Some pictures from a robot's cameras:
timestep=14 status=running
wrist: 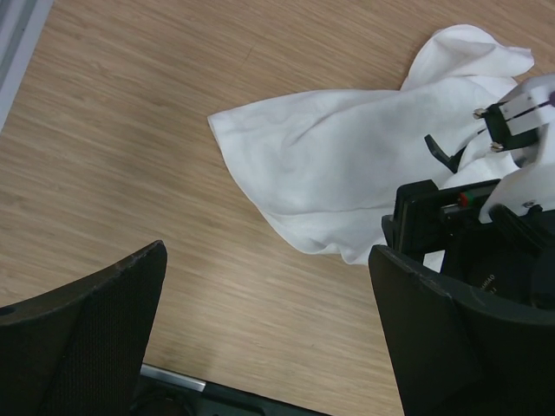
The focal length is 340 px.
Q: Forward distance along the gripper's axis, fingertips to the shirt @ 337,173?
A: 17.5 centimeters
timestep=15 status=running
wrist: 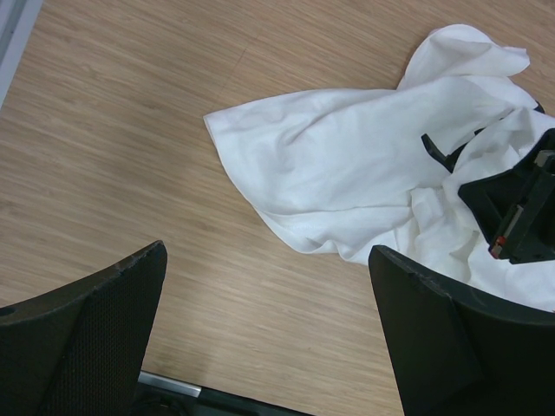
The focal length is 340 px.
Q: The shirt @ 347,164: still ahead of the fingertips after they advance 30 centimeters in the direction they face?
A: no
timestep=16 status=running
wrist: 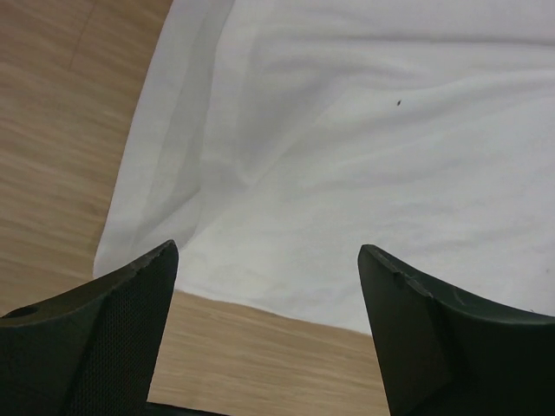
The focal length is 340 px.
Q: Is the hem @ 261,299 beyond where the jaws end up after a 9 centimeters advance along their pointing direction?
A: no
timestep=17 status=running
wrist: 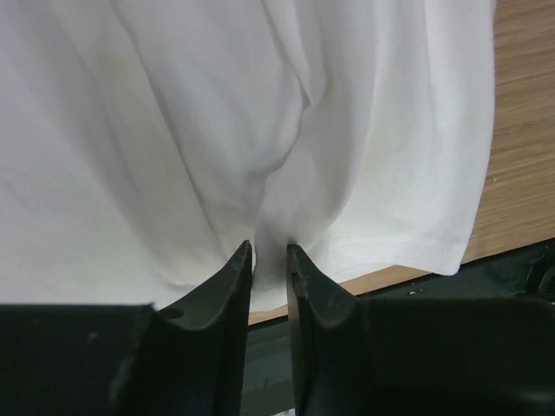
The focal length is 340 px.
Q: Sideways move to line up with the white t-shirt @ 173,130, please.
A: left: 3.6 centimeters
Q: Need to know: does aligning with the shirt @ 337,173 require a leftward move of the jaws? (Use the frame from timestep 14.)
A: no
